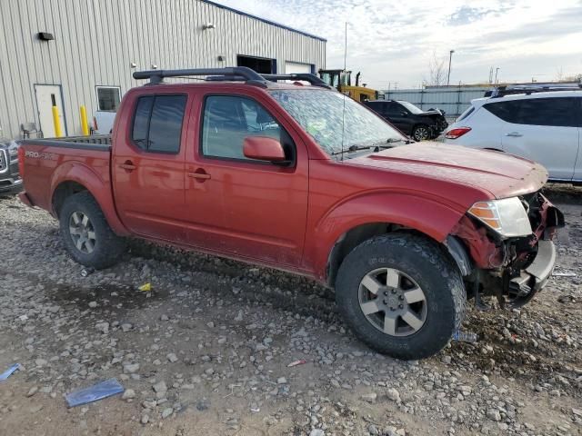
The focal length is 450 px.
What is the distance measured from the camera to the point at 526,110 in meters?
7.50

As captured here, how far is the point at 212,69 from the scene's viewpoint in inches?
156

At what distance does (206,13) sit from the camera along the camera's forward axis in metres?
18.4

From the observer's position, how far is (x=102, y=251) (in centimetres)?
473

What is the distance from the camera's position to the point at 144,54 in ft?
53.4

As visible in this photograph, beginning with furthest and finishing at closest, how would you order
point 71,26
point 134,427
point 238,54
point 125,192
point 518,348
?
point 238,54 → point 71,26 → point 125,192 → point 518,348 → point 134,427

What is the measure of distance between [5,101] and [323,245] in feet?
41.5

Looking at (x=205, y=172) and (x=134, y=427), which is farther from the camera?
(x=205, y=172)

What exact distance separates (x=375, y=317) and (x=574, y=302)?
2.05 m

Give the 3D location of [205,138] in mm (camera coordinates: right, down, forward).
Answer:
(-723, -670, 3807)

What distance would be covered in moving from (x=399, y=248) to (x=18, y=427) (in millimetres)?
2490

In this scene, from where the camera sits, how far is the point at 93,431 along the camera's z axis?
253cm

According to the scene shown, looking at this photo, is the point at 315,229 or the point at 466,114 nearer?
the point at 315,229

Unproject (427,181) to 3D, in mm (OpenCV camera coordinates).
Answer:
(863, -232, 2854)

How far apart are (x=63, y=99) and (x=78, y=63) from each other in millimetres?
1317

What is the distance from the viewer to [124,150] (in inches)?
168

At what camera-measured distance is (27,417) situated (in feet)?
8.66

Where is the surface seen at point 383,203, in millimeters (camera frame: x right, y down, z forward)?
(607, -93, 2975)

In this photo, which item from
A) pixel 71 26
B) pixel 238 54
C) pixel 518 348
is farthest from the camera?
pixel 238 54

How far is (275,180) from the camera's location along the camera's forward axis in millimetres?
3365

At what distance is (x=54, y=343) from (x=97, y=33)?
14.0 metres

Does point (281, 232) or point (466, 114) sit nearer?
point (281, 232)

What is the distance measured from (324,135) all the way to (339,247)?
0.87m
